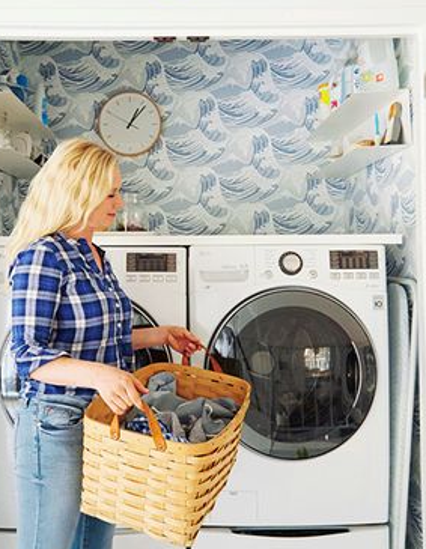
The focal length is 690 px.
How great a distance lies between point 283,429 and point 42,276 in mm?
1133

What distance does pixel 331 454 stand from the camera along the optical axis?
2290 millimetres

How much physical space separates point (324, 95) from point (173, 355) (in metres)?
1.57

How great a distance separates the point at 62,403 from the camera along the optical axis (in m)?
1.53

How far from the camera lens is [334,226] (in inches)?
135

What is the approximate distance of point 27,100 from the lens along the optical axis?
10.3 feet

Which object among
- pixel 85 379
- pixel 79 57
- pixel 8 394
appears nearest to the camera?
pixel 85 379

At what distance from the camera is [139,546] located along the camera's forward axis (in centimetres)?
225

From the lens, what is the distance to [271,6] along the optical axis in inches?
84.3

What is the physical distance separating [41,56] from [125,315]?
6.96ft

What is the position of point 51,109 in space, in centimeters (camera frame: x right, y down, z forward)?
(-78, -80, 335)

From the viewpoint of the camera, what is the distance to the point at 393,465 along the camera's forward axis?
240 centimetres

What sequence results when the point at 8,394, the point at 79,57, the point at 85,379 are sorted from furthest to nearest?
the point at 79,57, the point at 8,394, the point at 85,379

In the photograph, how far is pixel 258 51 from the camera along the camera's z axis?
344 centimetres

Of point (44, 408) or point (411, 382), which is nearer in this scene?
point (44, 408)

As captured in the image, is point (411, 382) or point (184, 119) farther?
point (184, 119)

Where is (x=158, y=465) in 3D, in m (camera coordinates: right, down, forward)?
(-0.11, 0.38, 1.35)

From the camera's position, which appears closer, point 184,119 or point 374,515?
point 374,515

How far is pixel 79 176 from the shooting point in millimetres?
1578

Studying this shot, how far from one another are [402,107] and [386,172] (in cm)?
44

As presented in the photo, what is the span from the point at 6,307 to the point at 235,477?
95cm

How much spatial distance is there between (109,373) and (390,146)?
1521 mm

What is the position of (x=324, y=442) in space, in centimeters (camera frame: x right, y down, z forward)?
(37, 56, 229)
